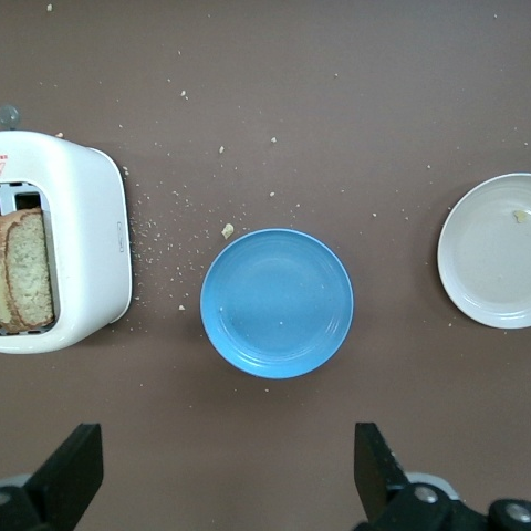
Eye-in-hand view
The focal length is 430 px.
If the camera rolled a full turn around its lens axis, which side of the image would the white toaster @ (3, 172) be on, left or right?
Options: right | left
=> left
With pixel x increasing to the right, is the image centre's x minus the white toaster @ (3, 172)'s x-coordinate negative or positive?
Options: positive | negative
=> positive
Which image half, right or left, should the arm drop a lid in so it shares a side with the bread slice @ (13, 238)?
Options: right | left
=> left
